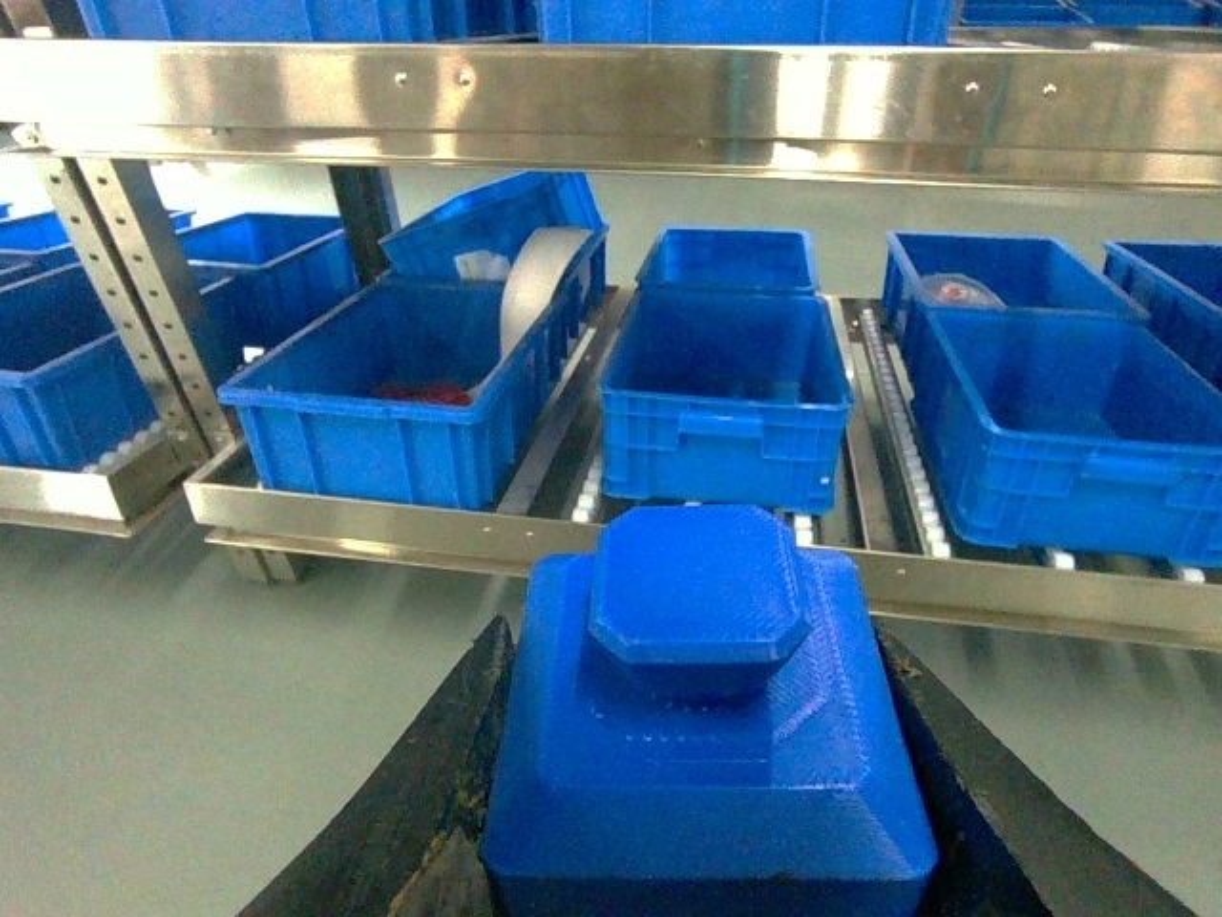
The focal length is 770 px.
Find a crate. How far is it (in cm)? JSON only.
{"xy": [732, 428], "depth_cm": 97.9}
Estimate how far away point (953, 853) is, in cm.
7.3
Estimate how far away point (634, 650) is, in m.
0.069
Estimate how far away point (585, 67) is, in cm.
63.7
